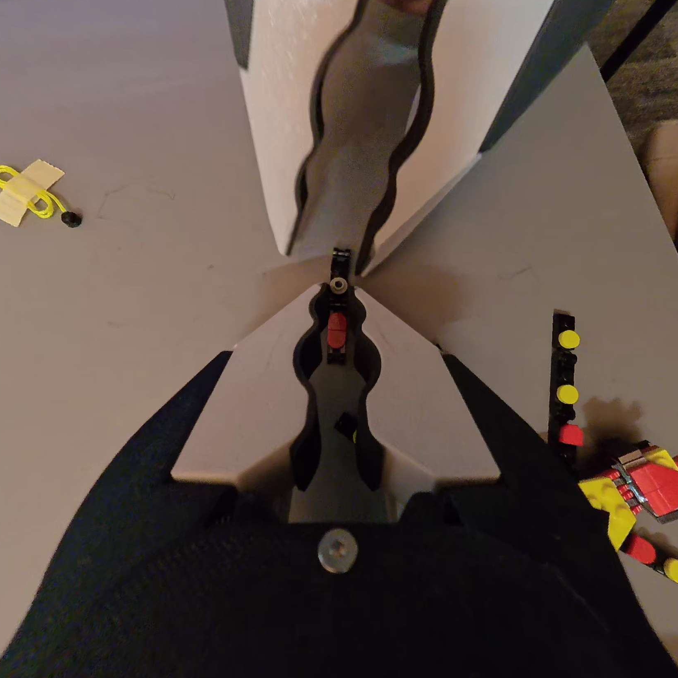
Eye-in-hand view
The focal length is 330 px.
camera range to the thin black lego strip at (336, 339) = 0.15 metres
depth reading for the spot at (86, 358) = 0.15 metres
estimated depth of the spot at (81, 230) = 0.16 metres
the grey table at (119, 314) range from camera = 0.15 metres
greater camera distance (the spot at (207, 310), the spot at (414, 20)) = the spot at (414, 20)
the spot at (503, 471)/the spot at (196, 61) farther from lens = the spot at (196, 61)
